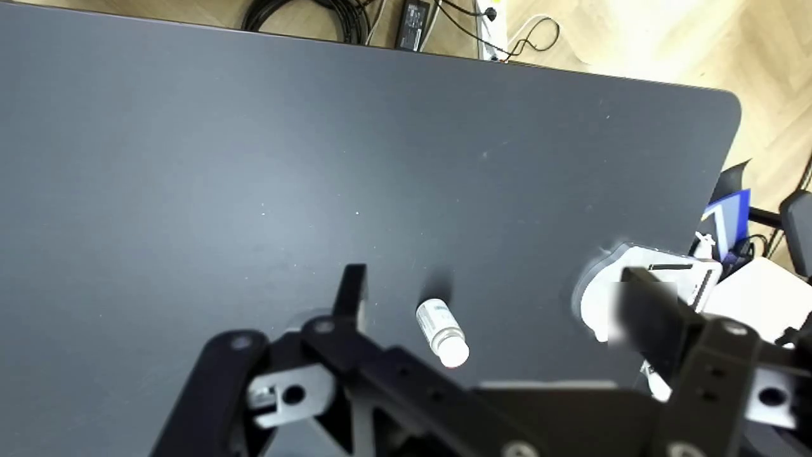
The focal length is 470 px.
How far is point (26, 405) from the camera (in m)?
0.619
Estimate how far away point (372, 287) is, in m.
0.686
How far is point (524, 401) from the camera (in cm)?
9.3
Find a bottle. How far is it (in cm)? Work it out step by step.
Pixel: (441, 331)
Edges: (427, 341), (457, 323)
Size in pixels = sqrt((457 - 427)**2 + (341 - 323)**2) = 35 px
Physical size ~ 4.9 cm
Depth = focal length * physical size / size in pixels = 470 * 4.9 / 35 = 65.8 cm
